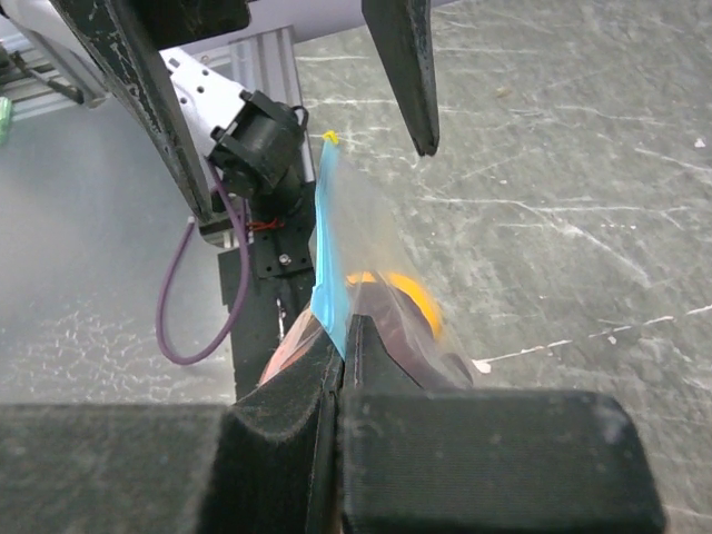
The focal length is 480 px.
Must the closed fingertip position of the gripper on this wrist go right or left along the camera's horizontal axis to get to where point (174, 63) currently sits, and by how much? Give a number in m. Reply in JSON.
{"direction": "left", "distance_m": 0.158}

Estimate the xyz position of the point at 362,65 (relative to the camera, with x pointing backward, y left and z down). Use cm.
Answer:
(-65.7, -0.9, -27.6)

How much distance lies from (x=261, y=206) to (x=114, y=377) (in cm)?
24.3

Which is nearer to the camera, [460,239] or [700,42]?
[460,239]

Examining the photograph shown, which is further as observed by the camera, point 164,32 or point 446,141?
point 446,141

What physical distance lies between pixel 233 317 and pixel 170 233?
0.168 m

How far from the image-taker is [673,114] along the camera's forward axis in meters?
0.543

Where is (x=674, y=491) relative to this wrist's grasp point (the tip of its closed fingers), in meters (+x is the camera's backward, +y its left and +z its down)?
(-0.246, -0.270, 0.172)

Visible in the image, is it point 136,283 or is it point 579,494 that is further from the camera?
point 136,283

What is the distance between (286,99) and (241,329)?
320mm

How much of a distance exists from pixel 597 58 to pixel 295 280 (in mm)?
469

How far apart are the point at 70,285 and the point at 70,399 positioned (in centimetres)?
14.0

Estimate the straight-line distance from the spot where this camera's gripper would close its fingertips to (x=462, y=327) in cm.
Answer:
35.5

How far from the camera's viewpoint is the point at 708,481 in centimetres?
39.4

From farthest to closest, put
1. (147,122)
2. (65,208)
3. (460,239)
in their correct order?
(65,208) → (460,239) → (147,122)

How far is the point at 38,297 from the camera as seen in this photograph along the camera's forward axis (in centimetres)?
58.7

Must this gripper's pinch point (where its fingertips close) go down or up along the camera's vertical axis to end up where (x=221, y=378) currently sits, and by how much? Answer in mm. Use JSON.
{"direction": "down", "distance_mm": 97}

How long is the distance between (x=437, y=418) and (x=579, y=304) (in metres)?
0.493

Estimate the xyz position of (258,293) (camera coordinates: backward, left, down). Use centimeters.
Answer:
(-53.3, 10.6, 2.9)

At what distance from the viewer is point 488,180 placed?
549 millimetres

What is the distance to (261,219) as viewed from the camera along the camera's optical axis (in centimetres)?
55.4

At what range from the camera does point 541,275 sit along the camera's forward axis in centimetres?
49.3

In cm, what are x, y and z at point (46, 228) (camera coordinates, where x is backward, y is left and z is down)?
(-63.1, 40.0, -4.9)

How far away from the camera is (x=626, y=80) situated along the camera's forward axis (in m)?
0.574

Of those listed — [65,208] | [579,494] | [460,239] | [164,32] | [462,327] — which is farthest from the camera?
[65,208]

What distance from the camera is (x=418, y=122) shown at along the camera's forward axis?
0.540ft

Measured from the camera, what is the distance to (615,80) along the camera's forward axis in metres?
0.577
